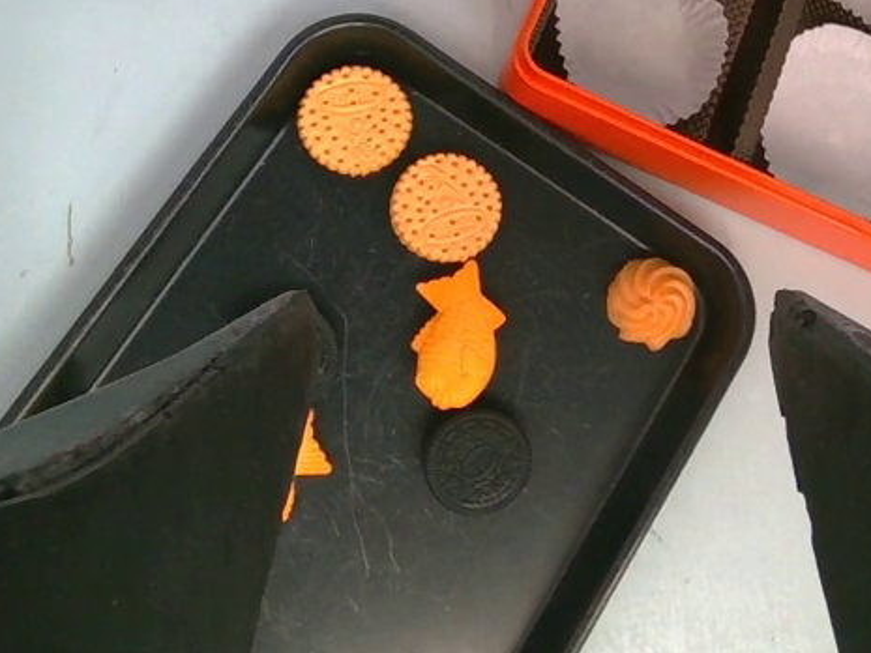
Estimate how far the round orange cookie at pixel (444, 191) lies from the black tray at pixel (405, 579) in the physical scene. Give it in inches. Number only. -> 6.6
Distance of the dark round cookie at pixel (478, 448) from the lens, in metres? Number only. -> 0.346
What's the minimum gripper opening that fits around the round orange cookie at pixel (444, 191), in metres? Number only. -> 0.049
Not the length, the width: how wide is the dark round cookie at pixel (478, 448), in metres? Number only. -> 0.045
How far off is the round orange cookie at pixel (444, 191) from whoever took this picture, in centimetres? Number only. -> 35.7
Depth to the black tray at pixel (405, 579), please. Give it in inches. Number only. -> 13.5
